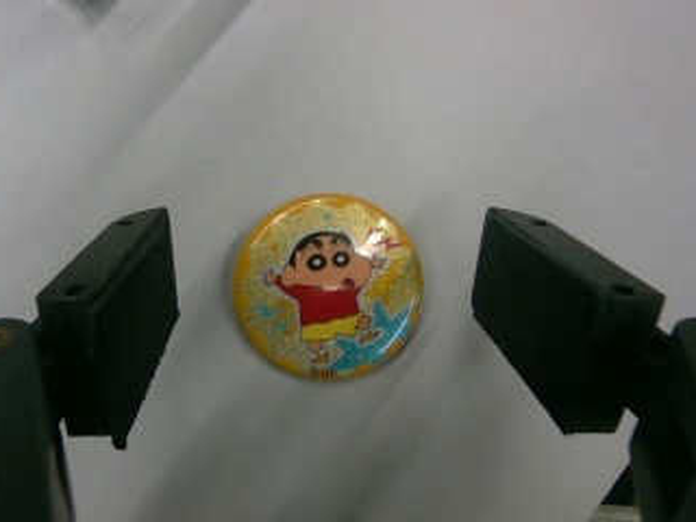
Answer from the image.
the round gold cartoon badge at 327,281_width: 1.7 inches.
camera range to the round gold cartoon badge at 327,281: 4.3 inches.
